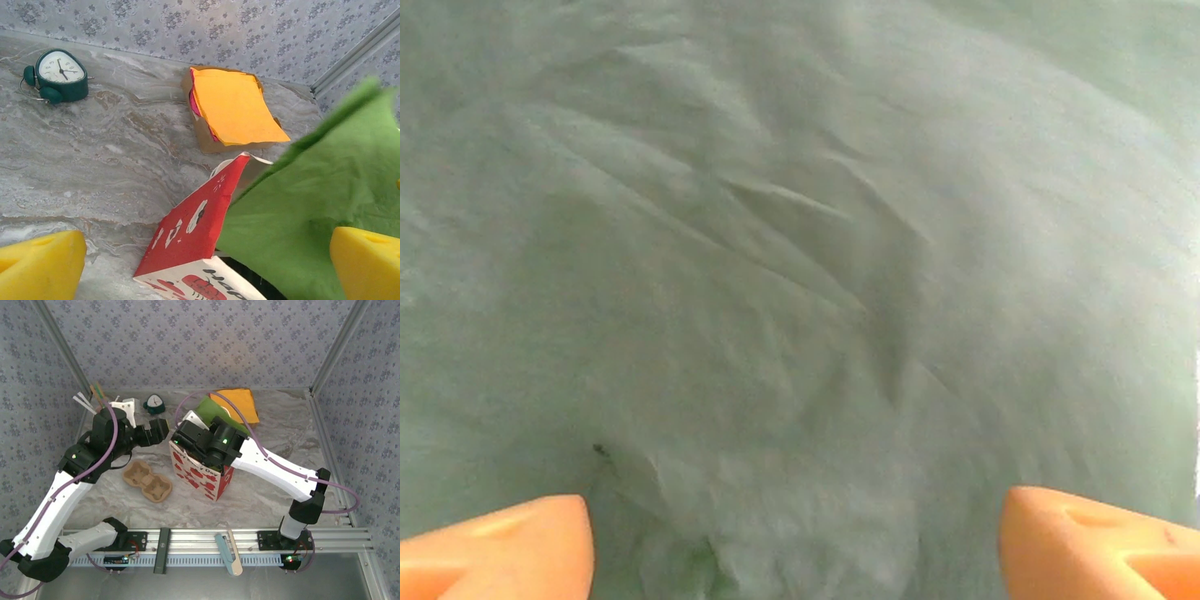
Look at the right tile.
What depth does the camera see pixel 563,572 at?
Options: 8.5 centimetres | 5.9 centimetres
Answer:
8.5 centimetres
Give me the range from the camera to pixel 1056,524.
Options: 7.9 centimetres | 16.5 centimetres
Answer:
7.9 centimetres
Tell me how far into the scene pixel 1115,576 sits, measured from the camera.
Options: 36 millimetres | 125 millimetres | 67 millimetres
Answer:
67 millimetres
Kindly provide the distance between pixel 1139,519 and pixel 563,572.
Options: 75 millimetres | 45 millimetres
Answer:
75 millimetres
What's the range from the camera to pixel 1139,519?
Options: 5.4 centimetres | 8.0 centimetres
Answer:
8.0 centimetres
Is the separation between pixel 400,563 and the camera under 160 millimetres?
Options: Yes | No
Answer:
Yes
